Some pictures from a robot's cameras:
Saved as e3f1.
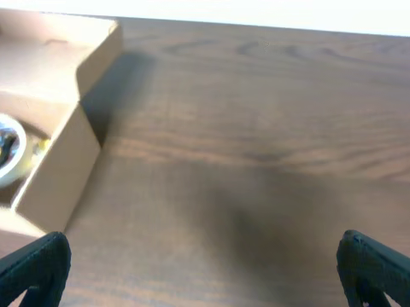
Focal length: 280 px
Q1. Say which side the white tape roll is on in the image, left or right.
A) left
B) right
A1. A

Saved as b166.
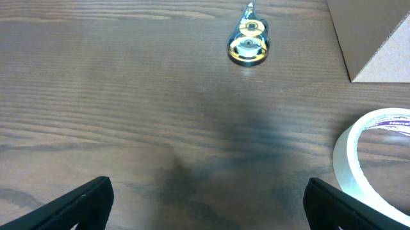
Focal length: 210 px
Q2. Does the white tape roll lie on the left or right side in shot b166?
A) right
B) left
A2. A

